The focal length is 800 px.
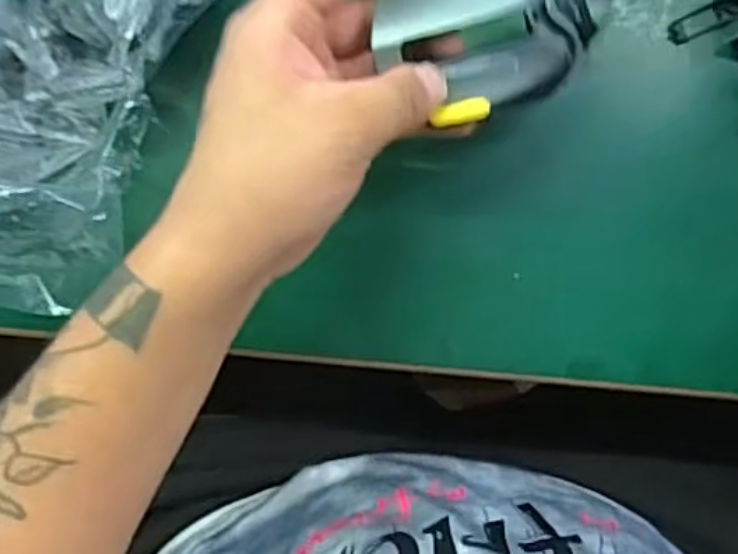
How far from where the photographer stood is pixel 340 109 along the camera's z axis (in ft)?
0.94

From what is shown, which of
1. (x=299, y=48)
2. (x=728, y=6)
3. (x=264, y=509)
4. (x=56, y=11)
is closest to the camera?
(x=299, y=48)

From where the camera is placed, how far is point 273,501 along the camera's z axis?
0.48 metres

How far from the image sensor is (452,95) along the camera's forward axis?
0.33m

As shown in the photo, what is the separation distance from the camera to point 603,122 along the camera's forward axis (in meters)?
0.41

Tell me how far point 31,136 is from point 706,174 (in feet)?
1.11

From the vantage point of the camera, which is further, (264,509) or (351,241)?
(264,509)

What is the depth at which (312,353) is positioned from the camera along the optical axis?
0.41m

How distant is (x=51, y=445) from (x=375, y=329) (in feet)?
0.55

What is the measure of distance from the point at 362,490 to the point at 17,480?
0.616ft

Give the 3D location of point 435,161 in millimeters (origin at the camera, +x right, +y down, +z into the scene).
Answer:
(34, -59, 408)

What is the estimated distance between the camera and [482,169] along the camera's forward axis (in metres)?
0.41

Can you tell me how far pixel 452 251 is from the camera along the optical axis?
0.42 m

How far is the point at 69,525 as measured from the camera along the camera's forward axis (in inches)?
12.13

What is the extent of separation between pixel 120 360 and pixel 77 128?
14.0 cm

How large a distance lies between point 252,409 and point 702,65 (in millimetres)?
372

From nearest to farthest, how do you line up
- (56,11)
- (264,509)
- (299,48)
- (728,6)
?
1. (299,48)
2. (56,11)
3. (728,6)
4. (264,509)

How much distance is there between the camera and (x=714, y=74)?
40.9 centimetres

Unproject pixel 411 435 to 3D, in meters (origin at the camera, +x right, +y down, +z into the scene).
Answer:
(0.032, 0.117, 0.602)

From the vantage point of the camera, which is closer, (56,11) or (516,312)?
(56,11)

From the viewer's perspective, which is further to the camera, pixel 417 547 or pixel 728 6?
pixel 728 6

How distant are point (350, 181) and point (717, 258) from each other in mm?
238

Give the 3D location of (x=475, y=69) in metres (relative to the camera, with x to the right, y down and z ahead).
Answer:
(0.044, -0.086, 0.326)
